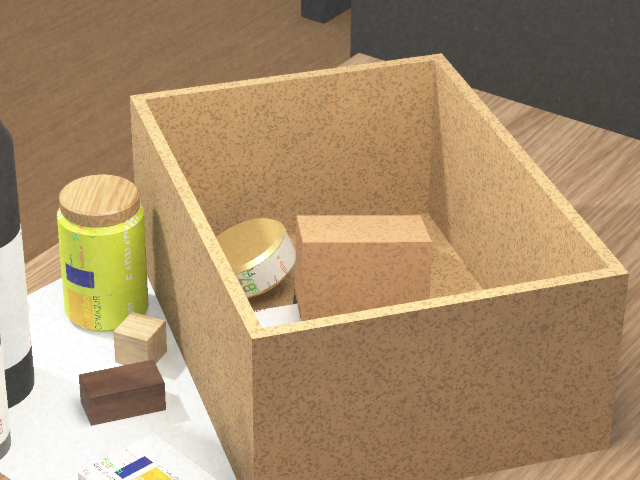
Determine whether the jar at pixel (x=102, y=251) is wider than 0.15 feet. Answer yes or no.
Yes.
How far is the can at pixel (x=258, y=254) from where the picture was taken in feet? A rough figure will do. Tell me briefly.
Looks like 5 feet.
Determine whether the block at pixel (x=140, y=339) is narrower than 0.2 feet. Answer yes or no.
Yes.
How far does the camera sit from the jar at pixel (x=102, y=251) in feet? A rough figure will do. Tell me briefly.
I'd estimate 5 feet.
